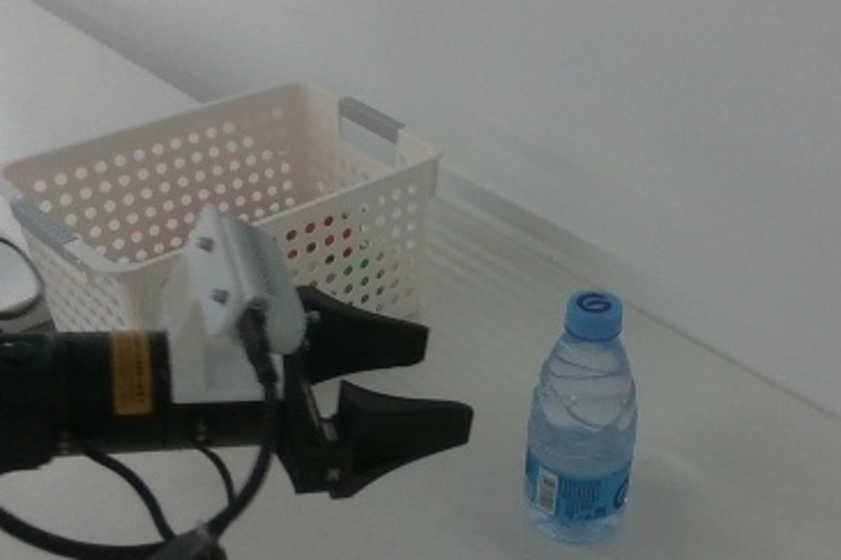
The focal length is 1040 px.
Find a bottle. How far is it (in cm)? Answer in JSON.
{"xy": [584, 420], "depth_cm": 58.1}
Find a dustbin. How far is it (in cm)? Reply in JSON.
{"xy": [259, 176], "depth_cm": 86.7}
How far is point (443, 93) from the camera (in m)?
0.926
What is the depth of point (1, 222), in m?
0.903
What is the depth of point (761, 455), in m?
0.714
